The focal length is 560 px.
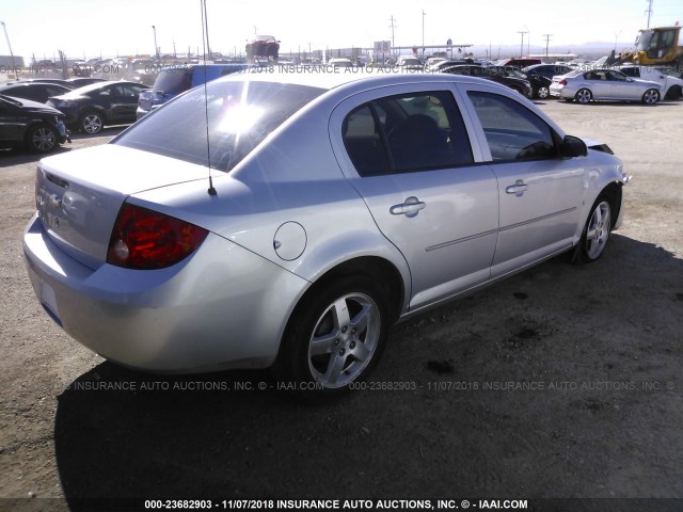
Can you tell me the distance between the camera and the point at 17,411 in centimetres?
296

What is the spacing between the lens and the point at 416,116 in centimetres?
336

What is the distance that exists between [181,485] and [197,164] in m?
1.48

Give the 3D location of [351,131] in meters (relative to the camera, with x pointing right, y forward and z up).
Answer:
(0.05, 2.96, 0.65)

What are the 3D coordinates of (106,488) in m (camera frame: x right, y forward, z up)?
(-1.01, 2.43, -1.00)

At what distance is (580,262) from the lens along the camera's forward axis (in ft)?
16.5

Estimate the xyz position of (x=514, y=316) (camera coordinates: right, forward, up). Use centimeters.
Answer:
(126, 411, -44)

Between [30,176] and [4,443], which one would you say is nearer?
[4,443]

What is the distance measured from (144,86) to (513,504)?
51.4 ft

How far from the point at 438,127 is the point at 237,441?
2126mm

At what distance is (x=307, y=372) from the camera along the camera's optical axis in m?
2.84

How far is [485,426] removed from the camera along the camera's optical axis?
2863mm

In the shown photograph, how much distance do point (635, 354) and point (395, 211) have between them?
188 cm

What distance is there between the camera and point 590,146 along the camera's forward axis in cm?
517

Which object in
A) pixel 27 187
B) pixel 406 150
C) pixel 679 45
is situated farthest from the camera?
pixel 679 45

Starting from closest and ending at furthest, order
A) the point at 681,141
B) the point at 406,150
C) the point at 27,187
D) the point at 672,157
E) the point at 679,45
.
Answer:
the point at 406,150
the point at 27,187
the point at 672,157
the point at 681,141
the point at 679,45

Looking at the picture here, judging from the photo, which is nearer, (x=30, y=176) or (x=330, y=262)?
(x=330, y=262)

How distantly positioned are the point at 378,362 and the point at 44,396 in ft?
6.07

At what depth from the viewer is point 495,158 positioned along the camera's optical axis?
3713mm

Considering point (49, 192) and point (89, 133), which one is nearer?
point (49, 192)

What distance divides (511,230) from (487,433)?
1528mm

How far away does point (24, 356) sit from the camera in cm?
349

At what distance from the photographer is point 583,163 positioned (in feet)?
14.6
